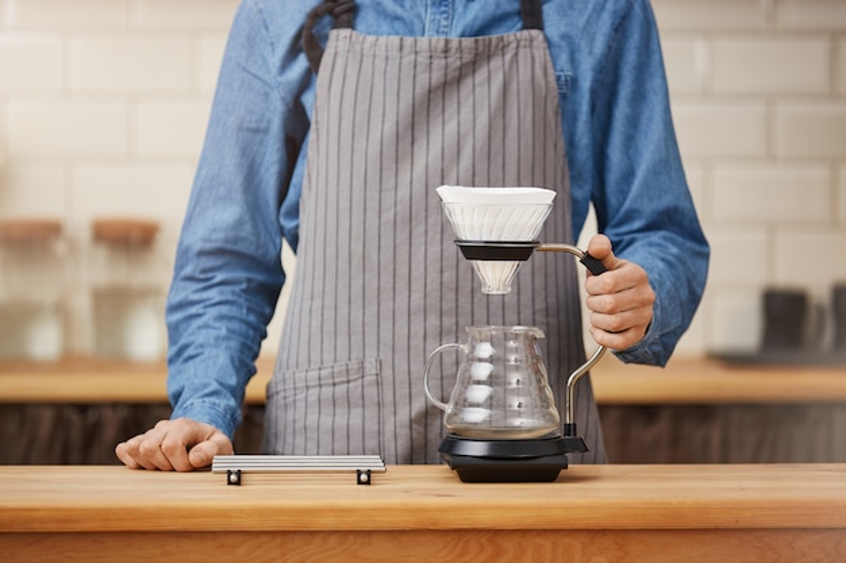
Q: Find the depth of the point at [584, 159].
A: Roughly 6.7 feet.
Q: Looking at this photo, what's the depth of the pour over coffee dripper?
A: 5.6 feet or so.
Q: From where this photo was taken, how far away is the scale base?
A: I'd say 5.6 feet.
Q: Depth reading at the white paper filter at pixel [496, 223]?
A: 5.5 feet.
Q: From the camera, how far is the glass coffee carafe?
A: The depth is 5.7 feet.
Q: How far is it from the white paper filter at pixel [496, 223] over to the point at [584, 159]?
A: It comes to 1.3 feet.
